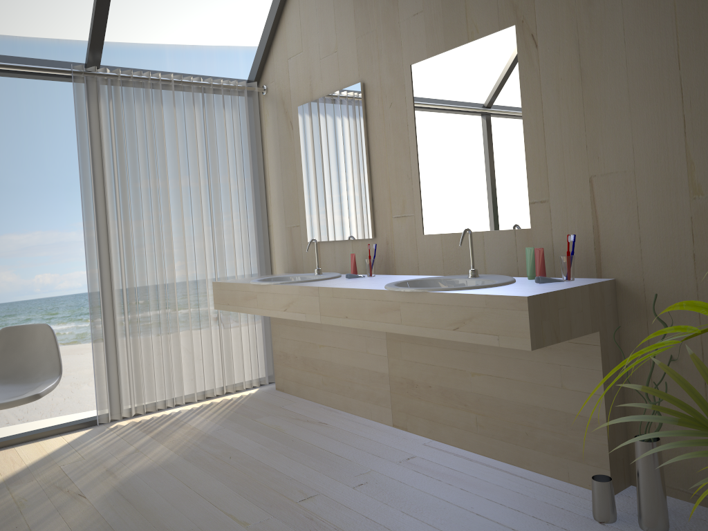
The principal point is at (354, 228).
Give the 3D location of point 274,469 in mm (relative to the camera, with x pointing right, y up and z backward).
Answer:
(-353, -1067, -2708)

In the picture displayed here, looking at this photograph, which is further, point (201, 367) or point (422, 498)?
point (201, 367)

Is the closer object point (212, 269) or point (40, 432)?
point (40, 432)

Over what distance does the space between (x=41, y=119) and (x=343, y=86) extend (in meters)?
11.2

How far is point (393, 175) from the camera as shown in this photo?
3256mm

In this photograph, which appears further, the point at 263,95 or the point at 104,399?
the point at 263,95

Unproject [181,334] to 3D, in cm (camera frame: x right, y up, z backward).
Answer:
(-109, -67, -386)

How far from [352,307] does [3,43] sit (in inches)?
500

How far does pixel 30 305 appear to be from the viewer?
490 inches

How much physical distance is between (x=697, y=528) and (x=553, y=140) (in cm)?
144

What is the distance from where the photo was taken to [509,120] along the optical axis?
2.64 m

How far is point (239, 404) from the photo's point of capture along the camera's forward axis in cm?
384

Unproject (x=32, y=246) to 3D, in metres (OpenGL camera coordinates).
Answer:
(-6.56, -0.36, -12.51)

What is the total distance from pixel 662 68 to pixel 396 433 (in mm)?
2035

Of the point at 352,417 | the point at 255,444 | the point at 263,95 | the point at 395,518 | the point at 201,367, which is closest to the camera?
the point at 395,518

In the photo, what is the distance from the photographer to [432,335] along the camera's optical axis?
2.33 metres

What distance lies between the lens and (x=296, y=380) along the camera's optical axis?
12.8 ft

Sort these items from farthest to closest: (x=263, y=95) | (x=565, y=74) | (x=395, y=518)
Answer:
(x=263, y=95)
(x=565, y=74)
(x=395, y=518)

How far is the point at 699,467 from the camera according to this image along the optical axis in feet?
6.85

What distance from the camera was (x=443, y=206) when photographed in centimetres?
298

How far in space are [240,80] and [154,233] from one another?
1.28 metres

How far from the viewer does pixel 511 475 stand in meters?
2.46

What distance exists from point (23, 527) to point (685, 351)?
2.50 meters
